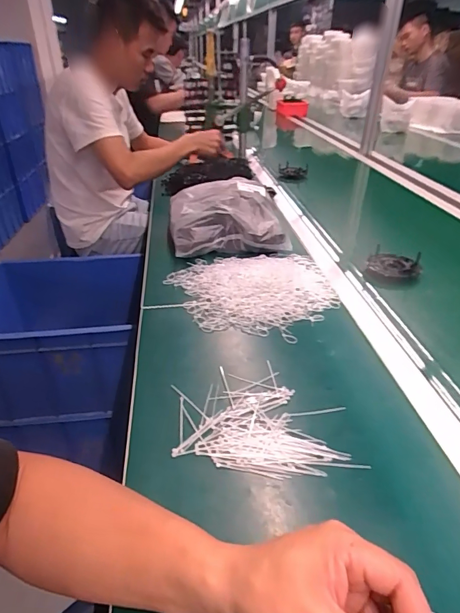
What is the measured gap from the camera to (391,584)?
0.231 meters

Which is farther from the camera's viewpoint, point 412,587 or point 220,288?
point 220,288

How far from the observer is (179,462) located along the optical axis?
0.431m

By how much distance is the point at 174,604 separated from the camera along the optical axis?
0.874 feet

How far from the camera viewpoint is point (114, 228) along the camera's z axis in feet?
4.330

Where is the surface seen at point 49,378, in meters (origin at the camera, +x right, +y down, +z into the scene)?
(-0.448, 0.179, 0.983)

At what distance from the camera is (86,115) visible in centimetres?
109.4

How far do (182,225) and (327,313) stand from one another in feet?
1.199

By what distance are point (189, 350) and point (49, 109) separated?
916 millimetres

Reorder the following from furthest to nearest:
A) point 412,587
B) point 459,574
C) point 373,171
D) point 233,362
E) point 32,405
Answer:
point 373,171
point 32,405
point 233,362
point 459,574
point 412,587

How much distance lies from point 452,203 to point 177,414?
114.3 centimetres

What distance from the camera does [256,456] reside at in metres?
0.433

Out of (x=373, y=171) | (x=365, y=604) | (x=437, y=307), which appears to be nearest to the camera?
(x=365, y=604)

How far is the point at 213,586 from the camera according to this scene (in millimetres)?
251

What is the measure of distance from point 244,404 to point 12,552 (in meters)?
0.278

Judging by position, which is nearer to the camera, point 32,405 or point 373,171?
point 32,405

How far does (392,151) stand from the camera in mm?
2365

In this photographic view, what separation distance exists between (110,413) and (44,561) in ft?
2.583

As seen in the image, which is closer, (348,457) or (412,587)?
(412,587)

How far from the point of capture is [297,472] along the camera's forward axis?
0.420m

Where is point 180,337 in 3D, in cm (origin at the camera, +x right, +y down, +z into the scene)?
(-7.7, 4.9, 62.4)

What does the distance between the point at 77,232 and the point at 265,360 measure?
0.976 metres

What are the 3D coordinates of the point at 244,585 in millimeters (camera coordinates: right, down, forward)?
(9, 171, 242)
